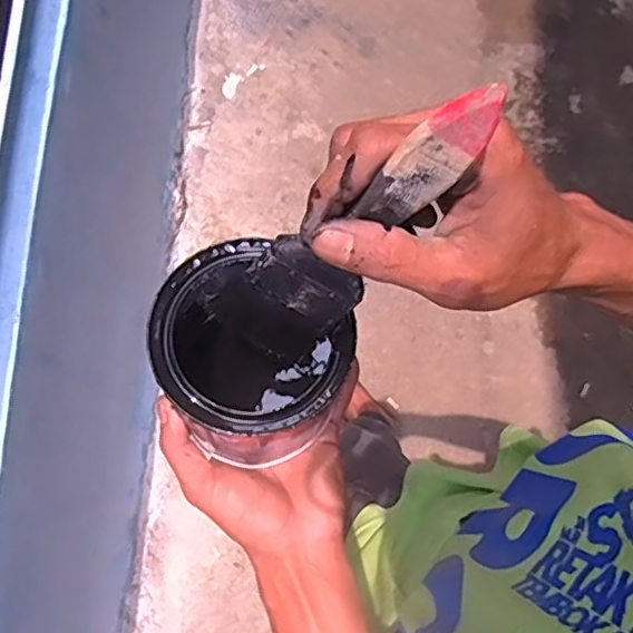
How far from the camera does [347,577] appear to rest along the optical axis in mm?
410

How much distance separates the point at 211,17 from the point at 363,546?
1.387 m

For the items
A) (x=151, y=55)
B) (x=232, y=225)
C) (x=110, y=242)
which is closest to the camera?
(x=110, y=242)

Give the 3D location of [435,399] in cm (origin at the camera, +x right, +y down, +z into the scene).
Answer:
(25.4, 17.7, 142.2)

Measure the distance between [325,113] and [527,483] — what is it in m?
1.299

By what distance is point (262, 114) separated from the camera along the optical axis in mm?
1569

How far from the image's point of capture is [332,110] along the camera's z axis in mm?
1587

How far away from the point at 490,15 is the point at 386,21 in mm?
259

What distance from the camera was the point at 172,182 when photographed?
145.5 cm

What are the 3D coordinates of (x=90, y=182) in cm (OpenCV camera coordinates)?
(-36.9, -22.0, 108.8)

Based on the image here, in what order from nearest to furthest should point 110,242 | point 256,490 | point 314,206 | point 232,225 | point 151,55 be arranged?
1. point 314,206
2. point 256,490
3. point 110,242
4. point 151,55
5. point 232,225

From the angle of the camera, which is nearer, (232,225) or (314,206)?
(314,206)

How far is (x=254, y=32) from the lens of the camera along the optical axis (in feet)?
5.226

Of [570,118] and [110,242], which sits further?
[570,118]

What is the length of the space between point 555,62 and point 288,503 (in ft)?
4.965

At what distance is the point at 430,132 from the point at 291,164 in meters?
1.365

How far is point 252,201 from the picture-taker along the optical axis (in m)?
1.517

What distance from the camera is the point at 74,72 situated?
38.64 inches

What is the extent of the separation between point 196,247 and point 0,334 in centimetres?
68.6

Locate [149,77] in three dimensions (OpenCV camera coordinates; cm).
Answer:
(-33.6, -48.2, 134.1)

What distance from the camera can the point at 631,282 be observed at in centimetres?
30.4

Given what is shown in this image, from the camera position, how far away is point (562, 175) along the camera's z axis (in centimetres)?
158.5

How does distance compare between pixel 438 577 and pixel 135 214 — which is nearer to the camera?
pixel 438 577
